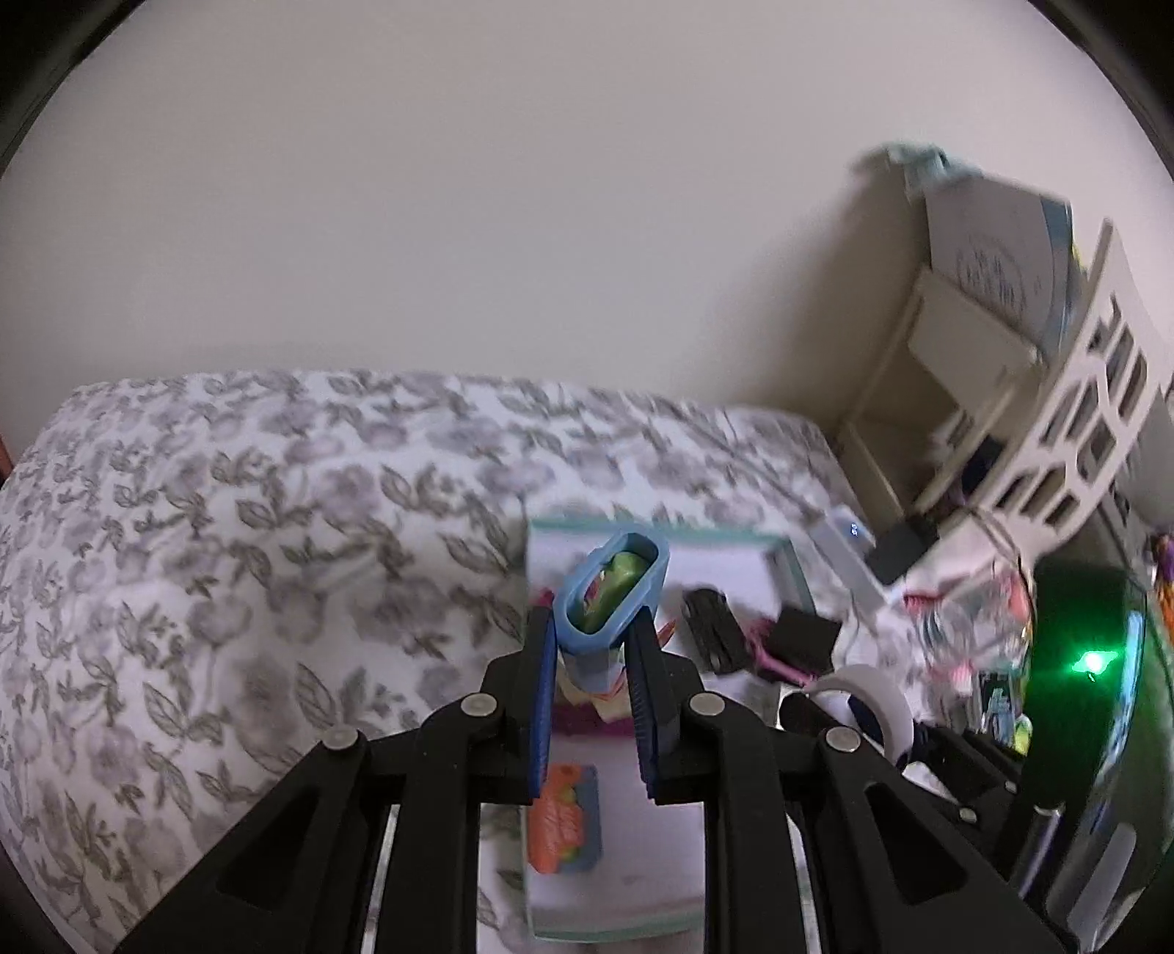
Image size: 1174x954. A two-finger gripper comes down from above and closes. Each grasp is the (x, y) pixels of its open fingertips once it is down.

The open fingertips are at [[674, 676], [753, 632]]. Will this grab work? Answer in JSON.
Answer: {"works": false, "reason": "blocked"}

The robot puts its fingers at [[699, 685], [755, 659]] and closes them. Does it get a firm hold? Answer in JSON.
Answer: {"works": false, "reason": "blocked"}

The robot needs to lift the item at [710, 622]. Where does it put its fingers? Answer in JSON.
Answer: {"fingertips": [[671, 655], [732, 602]]}

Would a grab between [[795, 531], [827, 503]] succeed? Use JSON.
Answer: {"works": false, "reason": "slips"}

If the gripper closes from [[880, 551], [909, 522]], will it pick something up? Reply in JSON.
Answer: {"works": true}

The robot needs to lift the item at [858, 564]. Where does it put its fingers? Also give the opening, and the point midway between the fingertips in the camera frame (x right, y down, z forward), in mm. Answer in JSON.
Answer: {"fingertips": [[872, 521], [933, 562]], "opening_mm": 81, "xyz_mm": [297, 35, 342]}

